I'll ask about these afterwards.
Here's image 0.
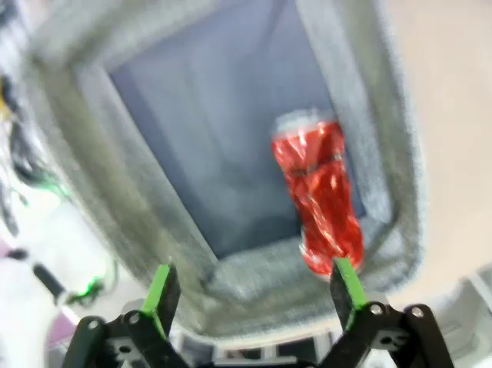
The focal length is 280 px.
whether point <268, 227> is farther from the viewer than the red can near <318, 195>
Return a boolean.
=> true
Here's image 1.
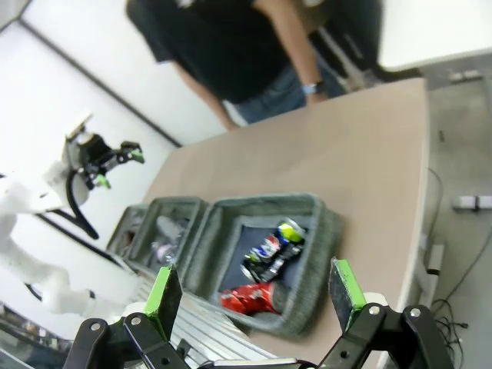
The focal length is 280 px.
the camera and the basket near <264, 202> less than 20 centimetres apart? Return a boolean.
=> false
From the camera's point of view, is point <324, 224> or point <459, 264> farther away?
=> point <459, 264>
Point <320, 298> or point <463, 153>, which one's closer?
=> point <320, 298>
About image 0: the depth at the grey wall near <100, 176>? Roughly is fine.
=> about 20 centimetres
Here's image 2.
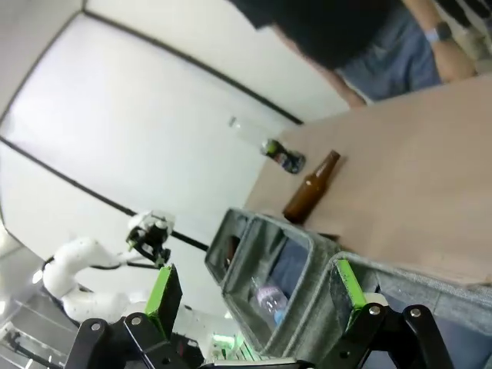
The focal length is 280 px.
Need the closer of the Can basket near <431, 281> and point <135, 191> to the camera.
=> the Can basket near <431, 281>
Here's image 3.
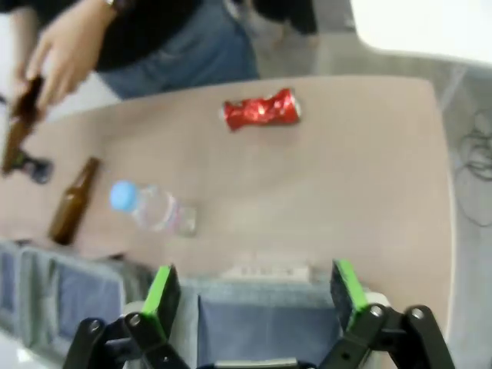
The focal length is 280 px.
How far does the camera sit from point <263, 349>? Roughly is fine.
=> about 35 centimetres
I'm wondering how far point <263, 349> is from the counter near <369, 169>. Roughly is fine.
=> about 30 centimetres
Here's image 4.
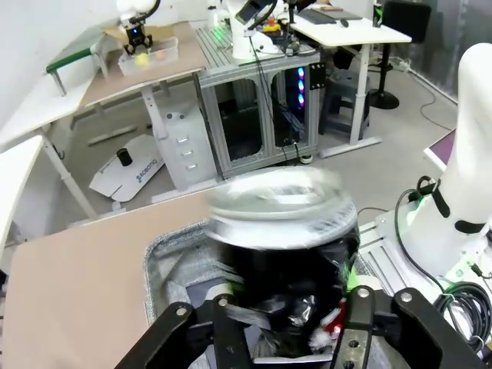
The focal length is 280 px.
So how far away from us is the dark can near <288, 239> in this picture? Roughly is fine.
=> about 9 centimetres
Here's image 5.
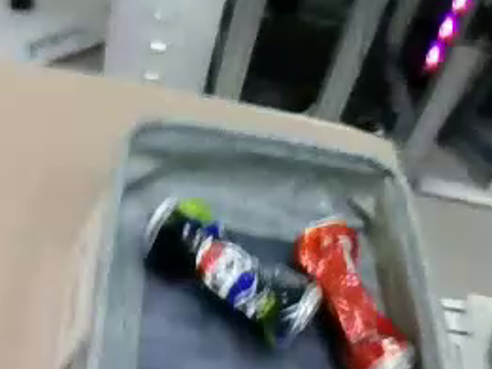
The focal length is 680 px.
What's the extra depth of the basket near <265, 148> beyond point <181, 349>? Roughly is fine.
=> about 7 centimetres
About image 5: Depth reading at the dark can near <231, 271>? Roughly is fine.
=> about 46 centimetres
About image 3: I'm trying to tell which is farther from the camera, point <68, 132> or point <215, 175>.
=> point <68, 132>
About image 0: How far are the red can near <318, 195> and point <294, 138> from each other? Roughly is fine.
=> about 5 centimetres
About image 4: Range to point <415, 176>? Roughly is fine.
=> about 155 centimetres
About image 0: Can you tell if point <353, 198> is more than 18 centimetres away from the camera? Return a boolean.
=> true
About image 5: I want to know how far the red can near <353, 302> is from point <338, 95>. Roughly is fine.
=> about 130 centimetres
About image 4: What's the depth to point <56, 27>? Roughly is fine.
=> about 184 centimetres
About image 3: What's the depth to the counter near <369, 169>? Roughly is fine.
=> about 39 centimetres
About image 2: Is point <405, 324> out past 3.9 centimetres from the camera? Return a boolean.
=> true
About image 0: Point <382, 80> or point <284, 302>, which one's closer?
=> point <382, 80>
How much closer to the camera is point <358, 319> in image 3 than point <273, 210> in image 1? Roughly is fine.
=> 47 centimetres
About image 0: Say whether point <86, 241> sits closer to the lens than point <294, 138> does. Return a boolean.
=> false
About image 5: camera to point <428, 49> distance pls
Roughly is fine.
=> about 198 centimetres
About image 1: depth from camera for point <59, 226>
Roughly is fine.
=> about 130 centimetres
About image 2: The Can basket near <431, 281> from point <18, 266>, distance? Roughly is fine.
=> about 418 centimetres
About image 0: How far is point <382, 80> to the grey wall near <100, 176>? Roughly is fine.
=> about 21 centimetres
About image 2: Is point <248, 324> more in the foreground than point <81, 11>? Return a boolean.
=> true
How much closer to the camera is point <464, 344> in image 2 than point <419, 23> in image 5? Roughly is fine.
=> 185 centimetres
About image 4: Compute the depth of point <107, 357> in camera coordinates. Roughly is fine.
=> about 28 centimetres
